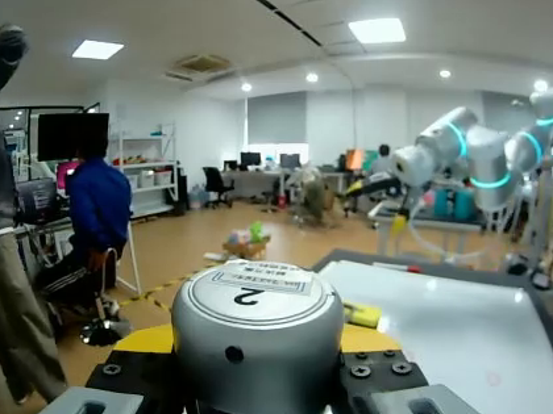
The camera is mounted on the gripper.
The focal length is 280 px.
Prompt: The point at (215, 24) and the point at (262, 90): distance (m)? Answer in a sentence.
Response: The segment joining the point at (215, 24) and the point at (262, 90) has a length of 2.79 m.

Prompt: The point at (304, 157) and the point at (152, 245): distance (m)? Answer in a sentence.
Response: The segment joining the point at (304, 157) and the point at (152, 245) has a length of 3.38 m.

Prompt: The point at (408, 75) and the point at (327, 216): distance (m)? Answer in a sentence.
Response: The segment joining the point at (408, 75) and the point at (327, 216) has a length of 2.77 m.

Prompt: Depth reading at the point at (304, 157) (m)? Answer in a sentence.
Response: Looking through the camera, the point at (304, 157) is about 5.43 m away.

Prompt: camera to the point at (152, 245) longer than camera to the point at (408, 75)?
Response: no

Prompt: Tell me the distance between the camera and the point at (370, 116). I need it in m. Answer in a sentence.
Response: From the viewpoint of this photo, the point at (370, 116) is 4.72 m away.

